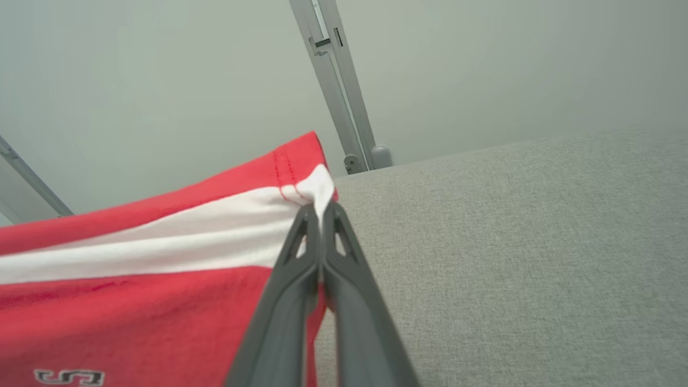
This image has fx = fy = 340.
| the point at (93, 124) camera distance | 80 cm |
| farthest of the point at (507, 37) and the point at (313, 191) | the point at (507, 37) |
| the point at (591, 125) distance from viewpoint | 67 cm |
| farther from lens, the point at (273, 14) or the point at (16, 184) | the point at (16, 184) |
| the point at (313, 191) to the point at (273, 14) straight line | 61 cm |
